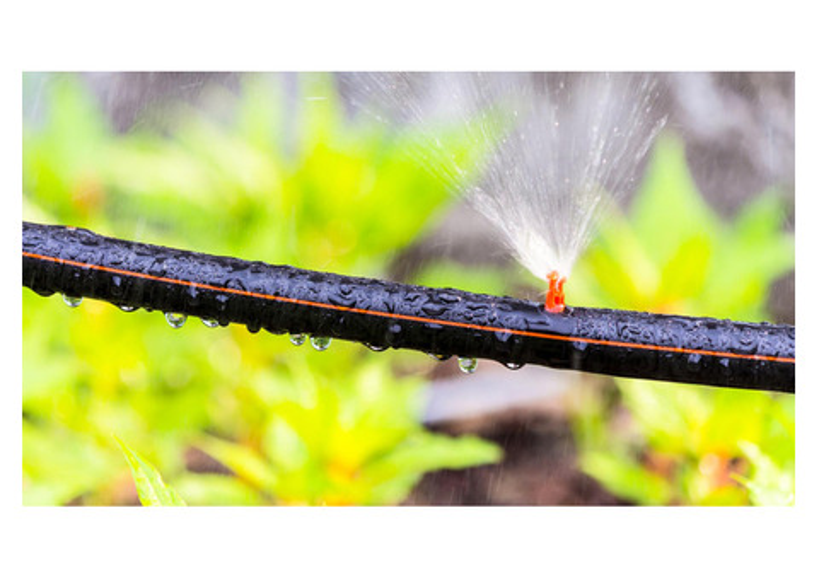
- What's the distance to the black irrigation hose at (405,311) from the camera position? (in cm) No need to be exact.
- 28 cm
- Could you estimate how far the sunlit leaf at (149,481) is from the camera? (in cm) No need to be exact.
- 34 cm
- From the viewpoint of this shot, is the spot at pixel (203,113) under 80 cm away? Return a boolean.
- true
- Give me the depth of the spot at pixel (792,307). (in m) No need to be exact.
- 0.35 m
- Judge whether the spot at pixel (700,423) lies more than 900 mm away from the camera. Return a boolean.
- false
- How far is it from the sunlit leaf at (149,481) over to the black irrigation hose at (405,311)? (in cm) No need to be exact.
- 10 cm
